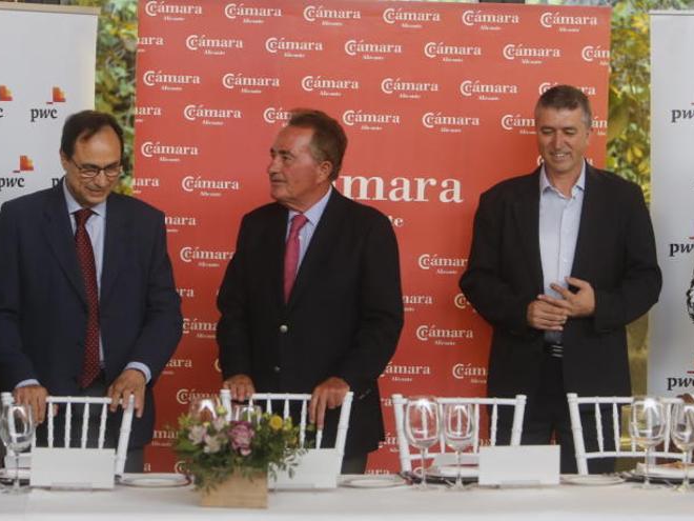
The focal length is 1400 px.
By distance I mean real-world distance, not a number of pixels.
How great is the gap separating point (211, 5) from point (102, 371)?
1.80m

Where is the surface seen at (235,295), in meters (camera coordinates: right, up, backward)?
(-0.40, -0.12, -5.00)

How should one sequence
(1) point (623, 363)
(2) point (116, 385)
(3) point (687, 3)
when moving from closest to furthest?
(2) point (116, 385) → (1) point (623, 363) → (3) point (687, 3)

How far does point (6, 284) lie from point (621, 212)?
7.37 ft

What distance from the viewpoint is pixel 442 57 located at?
5.79 metres

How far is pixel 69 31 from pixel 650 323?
2.66 metres

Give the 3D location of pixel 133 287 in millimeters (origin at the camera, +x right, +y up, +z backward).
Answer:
(-728, -93, -4760)

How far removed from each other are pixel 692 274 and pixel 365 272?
1.56 metres

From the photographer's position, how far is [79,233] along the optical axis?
4.79 m

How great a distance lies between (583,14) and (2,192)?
98.0 inches

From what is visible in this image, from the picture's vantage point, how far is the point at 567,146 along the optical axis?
5.13 m

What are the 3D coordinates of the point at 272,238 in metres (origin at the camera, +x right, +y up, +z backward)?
(-0.26, 0.08, -4.99)

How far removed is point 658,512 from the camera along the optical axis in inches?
119

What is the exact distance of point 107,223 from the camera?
479 cm

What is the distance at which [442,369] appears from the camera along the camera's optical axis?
18.8 feet

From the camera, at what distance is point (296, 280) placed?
193 inches

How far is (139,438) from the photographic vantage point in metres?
4.60

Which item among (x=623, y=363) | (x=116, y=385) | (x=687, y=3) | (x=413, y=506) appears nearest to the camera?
(x=413, y=506)

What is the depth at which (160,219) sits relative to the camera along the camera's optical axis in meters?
4.90

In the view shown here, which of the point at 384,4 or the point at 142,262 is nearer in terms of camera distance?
the point at 142,262

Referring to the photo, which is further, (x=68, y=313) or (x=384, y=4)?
(x=384, y=4)

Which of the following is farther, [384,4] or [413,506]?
[384,4]

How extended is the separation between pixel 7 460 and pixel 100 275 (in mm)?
1285
